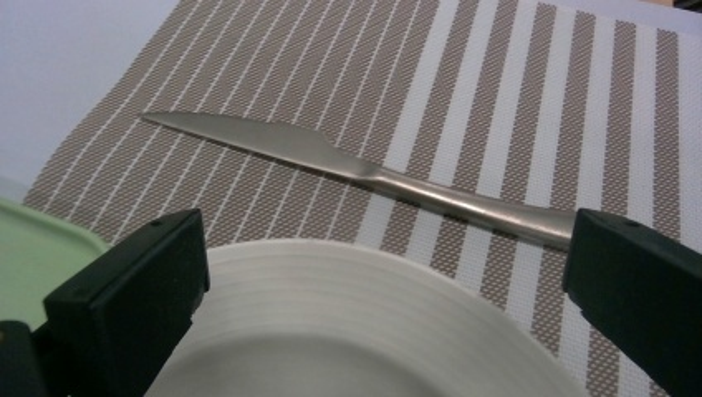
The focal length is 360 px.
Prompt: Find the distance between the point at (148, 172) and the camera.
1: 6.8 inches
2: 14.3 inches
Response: 1

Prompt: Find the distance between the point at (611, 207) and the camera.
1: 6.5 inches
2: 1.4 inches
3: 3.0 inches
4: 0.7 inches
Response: 1

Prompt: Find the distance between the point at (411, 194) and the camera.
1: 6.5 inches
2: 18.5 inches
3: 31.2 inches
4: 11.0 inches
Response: 1

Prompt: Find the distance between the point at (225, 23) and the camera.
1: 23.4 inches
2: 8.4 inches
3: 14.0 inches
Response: 2

